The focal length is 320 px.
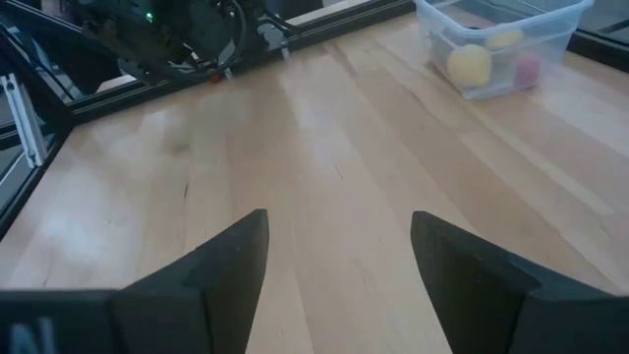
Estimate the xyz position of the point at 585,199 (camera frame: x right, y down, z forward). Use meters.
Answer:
(0.201, 0.016, 0.235)

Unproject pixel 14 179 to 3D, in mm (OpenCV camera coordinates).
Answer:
(-439, 4, 460)

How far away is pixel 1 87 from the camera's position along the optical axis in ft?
1.57

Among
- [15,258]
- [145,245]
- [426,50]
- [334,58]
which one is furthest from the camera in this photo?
[334,58]

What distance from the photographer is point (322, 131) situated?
37.6 centimetres

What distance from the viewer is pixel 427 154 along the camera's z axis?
307mm

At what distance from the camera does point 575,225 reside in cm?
22.2

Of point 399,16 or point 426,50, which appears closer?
point 426,50

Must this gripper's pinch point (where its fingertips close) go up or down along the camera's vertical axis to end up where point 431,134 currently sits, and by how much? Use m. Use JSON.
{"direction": "up", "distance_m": 0.062}

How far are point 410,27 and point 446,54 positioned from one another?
20.8 centimetres

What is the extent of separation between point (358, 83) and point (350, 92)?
0.94 inches

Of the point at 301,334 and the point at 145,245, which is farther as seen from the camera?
the point at 145,245

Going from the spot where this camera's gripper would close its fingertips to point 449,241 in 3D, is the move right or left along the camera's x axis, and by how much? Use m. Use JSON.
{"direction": "right", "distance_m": 0.024}

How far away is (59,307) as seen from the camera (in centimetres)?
3.3

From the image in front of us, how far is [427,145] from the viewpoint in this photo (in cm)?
31.7

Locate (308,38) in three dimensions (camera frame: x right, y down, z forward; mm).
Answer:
(-13, -245, 563)

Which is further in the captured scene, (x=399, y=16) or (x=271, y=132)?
(x=399, y=16)

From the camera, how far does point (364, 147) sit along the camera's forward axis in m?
0.34

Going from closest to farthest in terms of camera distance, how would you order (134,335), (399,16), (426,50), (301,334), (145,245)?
1. (134,335)
2. (301,334)
3. (145,245)
4. (426,50)
5. (399,16)

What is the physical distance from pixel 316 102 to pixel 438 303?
1.192ft

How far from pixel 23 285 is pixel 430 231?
39.4 cm

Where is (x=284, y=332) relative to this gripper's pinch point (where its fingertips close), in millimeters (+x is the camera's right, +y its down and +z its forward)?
(-31, 88, 107)

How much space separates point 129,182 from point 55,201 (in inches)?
4.02

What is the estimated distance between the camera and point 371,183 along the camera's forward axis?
0.30 metres

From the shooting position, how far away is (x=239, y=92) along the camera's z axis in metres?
0.50

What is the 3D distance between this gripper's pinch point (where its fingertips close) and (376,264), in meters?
0.14

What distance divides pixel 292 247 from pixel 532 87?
309 millimetres
